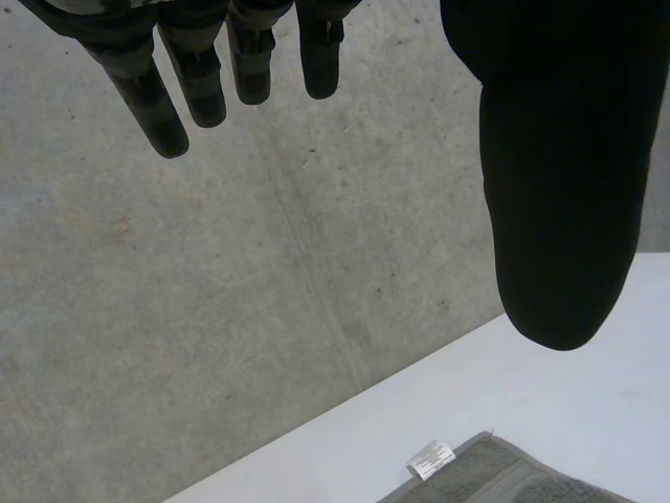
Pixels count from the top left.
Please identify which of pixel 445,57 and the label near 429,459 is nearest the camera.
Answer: The label near 429,459.
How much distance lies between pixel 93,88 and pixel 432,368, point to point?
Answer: 69.9 centimeters.
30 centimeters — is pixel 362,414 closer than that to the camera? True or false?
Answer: False.
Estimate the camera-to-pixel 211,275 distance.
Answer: 65.4 centimeters.
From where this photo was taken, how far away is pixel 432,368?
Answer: 71.5 centimeters.
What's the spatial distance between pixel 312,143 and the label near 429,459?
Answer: 51.3 centimeters.
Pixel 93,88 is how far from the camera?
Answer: 60.4 centimeters.
